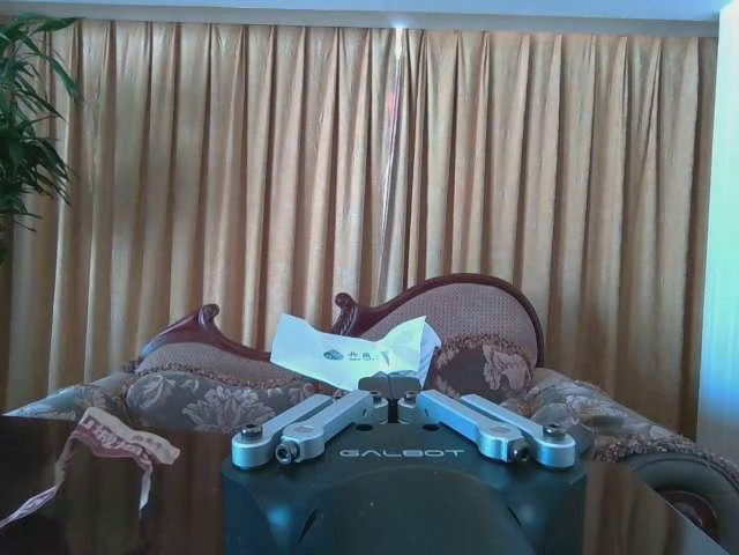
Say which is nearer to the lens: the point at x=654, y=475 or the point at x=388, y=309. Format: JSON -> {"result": "point at x=654, y=475"}
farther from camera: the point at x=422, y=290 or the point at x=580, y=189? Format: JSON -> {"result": "point at x=580, y=189"}
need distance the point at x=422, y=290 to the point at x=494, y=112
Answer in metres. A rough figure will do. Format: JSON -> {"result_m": 1.2}
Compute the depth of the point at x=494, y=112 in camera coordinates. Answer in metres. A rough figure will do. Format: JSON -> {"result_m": 2.4}
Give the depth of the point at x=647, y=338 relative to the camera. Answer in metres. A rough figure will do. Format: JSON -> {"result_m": 2.3}
